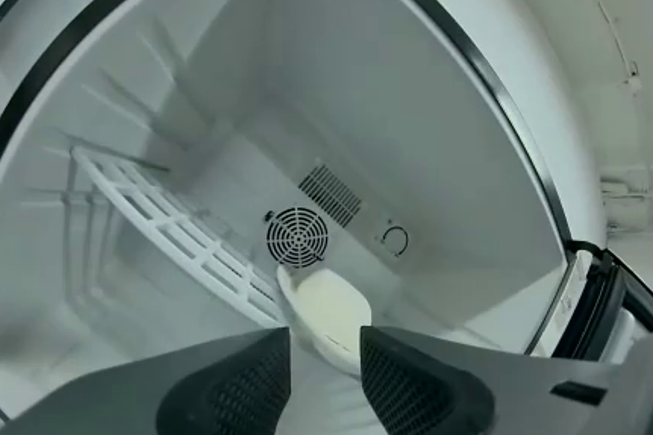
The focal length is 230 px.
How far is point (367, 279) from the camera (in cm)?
32.5
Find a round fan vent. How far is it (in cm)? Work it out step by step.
Position in the image: (296, 234)
Opposite edges: (268, 243), (327, 231)
Size in pixels = √((327 − 268)² + (243 − 231)²) = 60 px
True size ≈ 7.8 cm
Distance from the camera = focal length × true size ÷ size in pixels = 230 × 7.8 ÷ 60 = 29.9 cm
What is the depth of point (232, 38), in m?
0.145
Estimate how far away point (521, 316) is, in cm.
16.8
